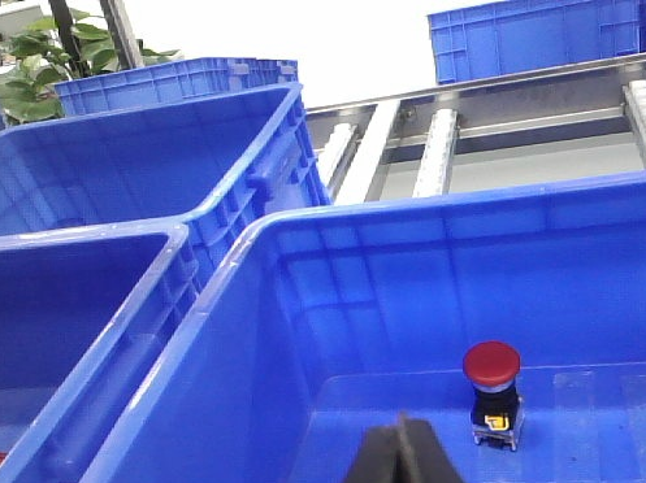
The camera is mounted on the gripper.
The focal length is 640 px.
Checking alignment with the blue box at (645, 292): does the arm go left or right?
right
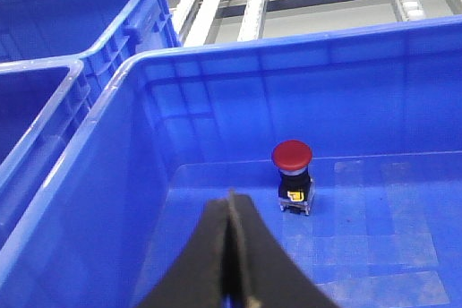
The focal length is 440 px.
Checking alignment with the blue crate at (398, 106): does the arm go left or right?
right
